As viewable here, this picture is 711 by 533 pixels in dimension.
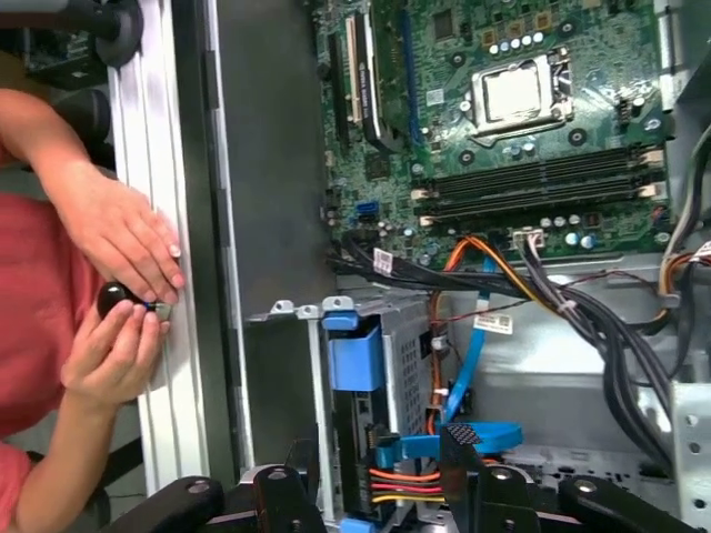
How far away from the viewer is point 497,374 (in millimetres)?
344

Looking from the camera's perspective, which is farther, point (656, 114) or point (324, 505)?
point (656, 114)

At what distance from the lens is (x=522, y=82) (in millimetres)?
308

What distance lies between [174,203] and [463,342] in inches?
13.73

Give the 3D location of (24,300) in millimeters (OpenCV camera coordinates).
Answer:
(-462, 39, 611)

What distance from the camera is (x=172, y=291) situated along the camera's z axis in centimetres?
48.7

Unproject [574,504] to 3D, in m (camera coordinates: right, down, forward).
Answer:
(0.053, 0.056, 0.105)

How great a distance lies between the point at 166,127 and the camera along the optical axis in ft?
1.633

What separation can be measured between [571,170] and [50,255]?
69.9 cm

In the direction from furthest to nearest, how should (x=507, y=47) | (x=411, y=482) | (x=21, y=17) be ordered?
(x=21, y=17), (x=507, y=47), (x=411, y=482)

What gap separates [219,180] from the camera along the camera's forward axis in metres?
0.241

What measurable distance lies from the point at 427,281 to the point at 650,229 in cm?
14.9

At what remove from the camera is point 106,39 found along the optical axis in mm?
511

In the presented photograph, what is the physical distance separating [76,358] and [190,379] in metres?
0.115

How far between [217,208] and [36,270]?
547 millimetres

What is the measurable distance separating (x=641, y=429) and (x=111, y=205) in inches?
20.10

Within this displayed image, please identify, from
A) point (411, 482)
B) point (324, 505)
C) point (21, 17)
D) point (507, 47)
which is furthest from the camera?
point (21, 17)

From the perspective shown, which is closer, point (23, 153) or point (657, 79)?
point (657, 79)

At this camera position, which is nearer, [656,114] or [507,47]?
[656,114]

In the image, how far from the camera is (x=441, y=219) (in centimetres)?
31.7

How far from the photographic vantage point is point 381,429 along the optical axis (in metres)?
0.226

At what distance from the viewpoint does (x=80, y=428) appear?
0.522 meters

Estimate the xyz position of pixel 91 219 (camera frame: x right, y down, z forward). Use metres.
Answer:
(-0.283, -0.058, 0.472)
